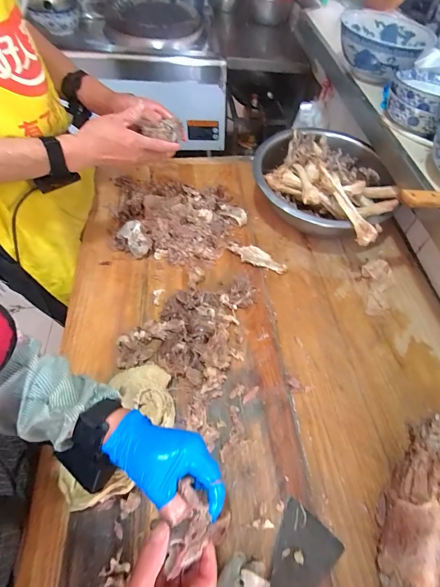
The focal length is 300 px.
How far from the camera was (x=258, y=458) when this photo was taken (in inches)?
19.27

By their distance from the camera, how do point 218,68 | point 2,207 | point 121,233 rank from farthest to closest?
point 218,68 > point 121,233 > point 2,207

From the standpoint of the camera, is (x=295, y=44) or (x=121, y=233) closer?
(x=121, y=233)

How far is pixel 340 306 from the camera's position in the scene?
0.624m

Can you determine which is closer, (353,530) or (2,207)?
(353,530)

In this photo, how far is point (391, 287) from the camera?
62.8 cm

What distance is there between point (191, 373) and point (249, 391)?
0.106m

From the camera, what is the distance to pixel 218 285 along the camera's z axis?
0.654m

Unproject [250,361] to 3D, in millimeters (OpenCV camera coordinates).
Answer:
(65, 122, 569)

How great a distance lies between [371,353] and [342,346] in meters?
0.058

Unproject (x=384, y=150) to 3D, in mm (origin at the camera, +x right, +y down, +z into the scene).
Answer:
(420, -363, 687)

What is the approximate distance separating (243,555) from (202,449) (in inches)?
7.70

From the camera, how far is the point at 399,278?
25.22 inches

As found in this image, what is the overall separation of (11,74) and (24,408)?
1.504 feet

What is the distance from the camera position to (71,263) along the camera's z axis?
692 mm

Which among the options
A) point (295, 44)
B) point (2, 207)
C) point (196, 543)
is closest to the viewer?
point (196, 543)

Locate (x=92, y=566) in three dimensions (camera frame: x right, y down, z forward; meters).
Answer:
(-0.157, 0.351, 0.445)

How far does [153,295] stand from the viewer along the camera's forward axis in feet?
2.129

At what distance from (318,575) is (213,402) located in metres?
0.266

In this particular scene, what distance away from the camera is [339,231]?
2.268ft

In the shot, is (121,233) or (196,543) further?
(121,233)

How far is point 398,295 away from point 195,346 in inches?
17.68

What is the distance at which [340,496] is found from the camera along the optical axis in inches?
18.11
